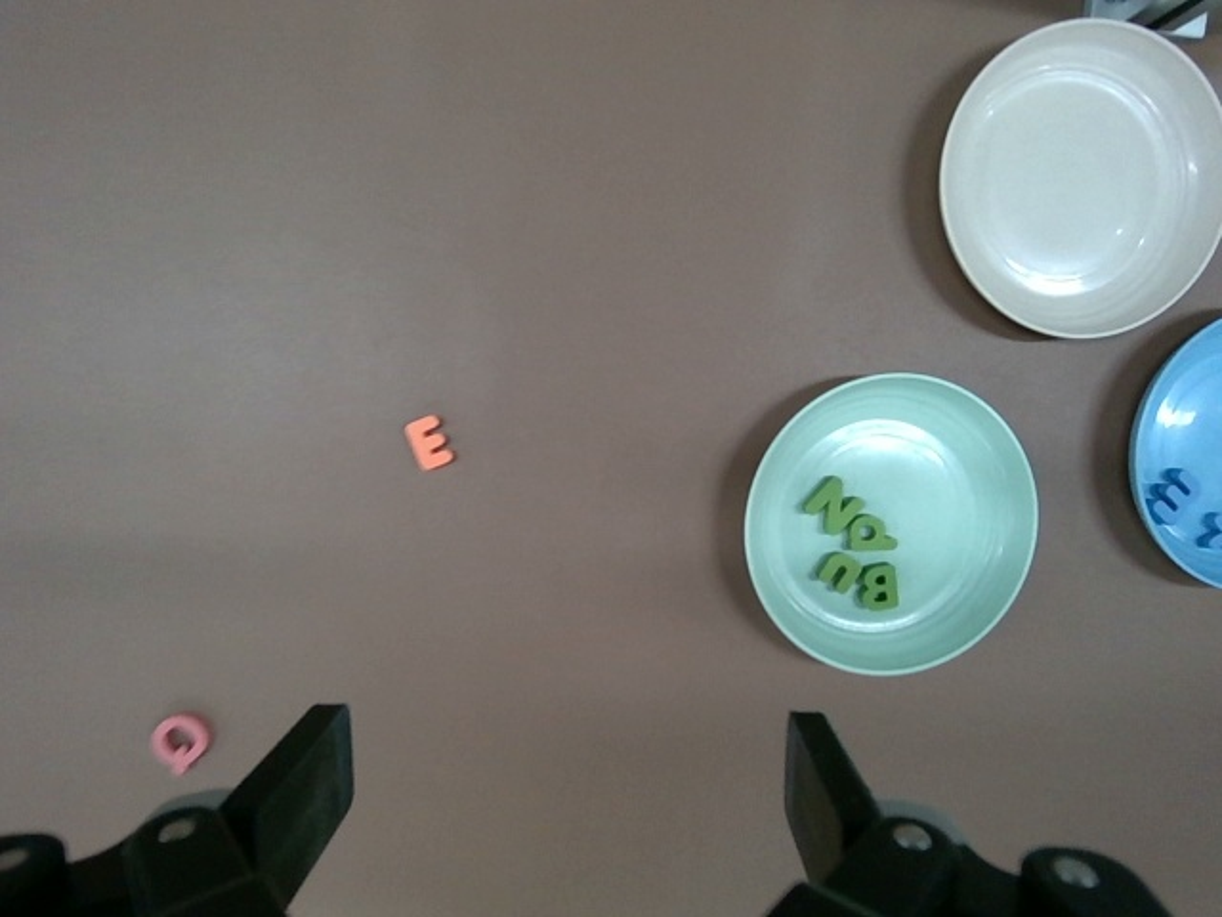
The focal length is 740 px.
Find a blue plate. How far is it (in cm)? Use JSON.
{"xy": [1152, 449], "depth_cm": 50.5}
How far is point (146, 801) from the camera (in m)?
0.479
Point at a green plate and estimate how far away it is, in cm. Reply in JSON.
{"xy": [783, 516], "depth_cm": 49.2}
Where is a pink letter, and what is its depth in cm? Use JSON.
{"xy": [182, 740], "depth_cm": 47.5}
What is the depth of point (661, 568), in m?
0.495
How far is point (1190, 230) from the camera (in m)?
0.490
